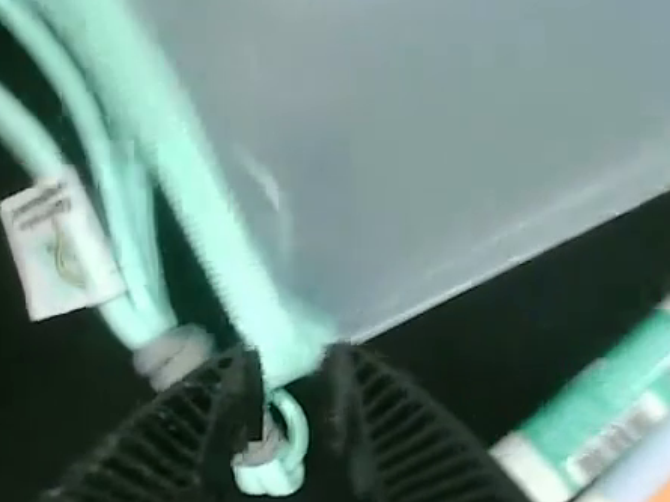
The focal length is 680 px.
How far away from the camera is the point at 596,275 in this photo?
17.8cm

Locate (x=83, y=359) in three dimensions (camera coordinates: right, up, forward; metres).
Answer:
(-0.063, -0.027, 0.171)

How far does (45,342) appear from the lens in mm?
170

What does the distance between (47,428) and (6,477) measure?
0.017m

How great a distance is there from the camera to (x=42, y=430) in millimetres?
171

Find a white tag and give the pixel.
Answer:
[56, 247]

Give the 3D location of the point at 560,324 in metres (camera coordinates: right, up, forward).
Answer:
(0.060, -0.020, 0.179)

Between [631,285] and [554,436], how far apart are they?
0.153 ft

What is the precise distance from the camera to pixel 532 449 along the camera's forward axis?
16.4cm

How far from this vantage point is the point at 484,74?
159 mm

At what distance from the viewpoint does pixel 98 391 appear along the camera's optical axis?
0.562 ft

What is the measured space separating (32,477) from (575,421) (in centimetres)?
13.7

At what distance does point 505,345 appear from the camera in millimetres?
178

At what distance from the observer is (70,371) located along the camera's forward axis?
0.561ft

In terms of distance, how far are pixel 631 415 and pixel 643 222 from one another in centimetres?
5.0
